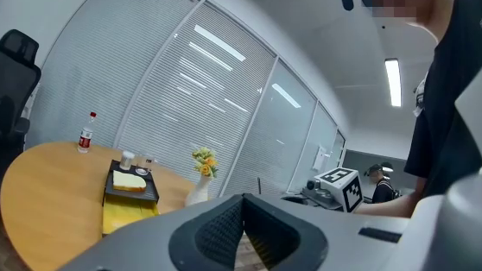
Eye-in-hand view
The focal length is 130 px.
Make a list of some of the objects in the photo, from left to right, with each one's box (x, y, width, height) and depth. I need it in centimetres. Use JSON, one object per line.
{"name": "black tray", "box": [105, 160, 54, 43], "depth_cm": 44.1}
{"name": "bread slice", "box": [113, 171, 33, 21], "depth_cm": 37.6}
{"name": "white jar", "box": [119, 151, 16, 19], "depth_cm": 47.2}
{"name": "white vase", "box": [186, 174, 26, 32], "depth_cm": 55.2}
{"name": "orange flower bouquet", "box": [192, 147, 26, 31], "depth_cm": 51.3}

